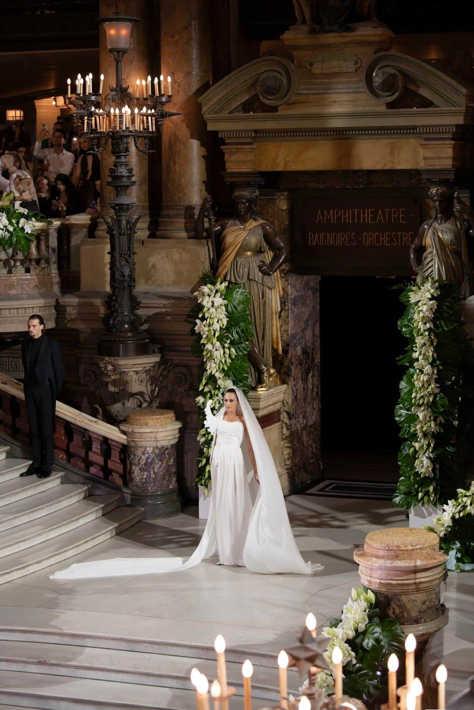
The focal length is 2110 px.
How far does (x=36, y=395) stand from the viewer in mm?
19962

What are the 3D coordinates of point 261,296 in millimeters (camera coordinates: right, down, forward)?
(253, -598, 21521)

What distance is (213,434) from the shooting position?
1885 cm

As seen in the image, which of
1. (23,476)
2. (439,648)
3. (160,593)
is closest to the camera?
(439,648)

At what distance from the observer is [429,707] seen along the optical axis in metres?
12.0

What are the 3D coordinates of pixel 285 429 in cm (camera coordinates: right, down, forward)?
(52, 81, 2292)

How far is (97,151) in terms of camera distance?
20610 millimetres

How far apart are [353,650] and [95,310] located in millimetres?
10858

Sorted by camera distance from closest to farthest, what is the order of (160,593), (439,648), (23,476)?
(439,648)
(160,593)
(23,476)

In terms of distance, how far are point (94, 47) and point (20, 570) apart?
11231 millimetres

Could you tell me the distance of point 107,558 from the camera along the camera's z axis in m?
18.6

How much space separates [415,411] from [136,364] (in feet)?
12.5

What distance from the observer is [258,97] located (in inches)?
849

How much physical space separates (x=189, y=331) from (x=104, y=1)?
4.03m

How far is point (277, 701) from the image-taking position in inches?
544

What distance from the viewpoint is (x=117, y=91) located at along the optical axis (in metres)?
19.9

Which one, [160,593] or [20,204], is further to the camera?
[20,204]

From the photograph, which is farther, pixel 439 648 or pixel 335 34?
pixel 335 34

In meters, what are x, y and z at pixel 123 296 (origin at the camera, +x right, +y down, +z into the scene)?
(-1.15, -0.59, 21.38)

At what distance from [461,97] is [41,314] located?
5236 mm

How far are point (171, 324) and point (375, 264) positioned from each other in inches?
89.9

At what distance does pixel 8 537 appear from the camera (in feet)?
60.2

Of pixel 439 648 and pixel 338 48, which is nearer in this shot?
pixel 439 648
